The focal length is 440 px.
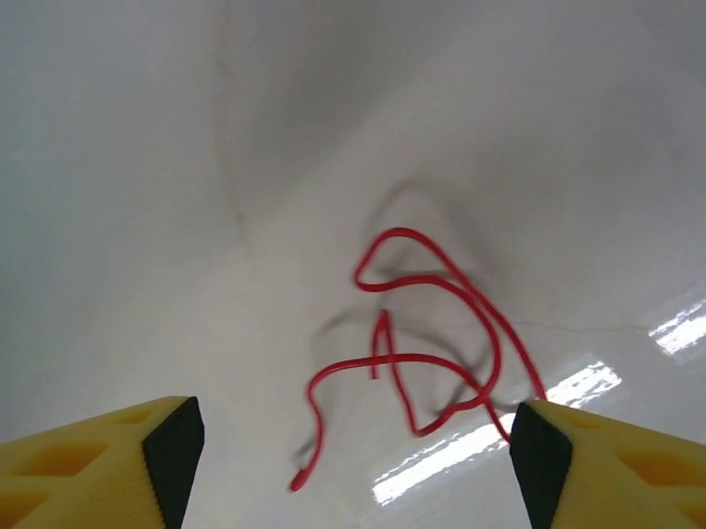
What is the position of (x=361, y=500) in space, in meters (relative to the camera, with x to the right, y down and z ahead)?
(0.004, 0.101, 0.184)

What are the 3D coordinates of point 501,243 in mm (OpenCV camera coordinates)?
(50, -7, 144)

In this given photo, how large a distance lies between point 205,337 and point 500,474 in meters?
0.13

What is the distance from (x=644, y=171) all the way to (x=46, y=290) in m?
0.27

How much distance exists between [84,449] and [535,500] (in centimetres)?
8.3

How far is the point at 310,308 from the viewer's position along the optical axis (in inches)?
6.81

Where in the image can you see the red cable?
(427,357)

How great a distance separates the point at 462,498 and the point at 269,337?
0.10 meters

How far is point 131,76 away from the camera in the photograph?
0.587 feet

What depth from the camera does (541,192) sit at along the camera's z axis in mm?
136

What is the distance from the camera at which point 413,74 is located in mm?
142

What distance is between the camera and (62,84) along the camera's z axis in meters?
0.19

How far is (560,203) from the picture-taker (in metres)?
0.14

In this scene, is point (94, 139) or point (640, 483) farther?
point (94, 139)

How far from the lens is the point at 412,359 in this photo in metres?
0.16

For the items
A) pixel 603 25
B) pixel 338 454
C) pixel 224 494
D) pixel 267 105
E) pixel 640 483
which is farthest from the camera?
pixel 224 494

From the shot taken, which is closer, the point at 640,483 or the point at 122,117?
the point at 640,483

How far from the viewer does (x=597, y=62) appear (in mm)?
124
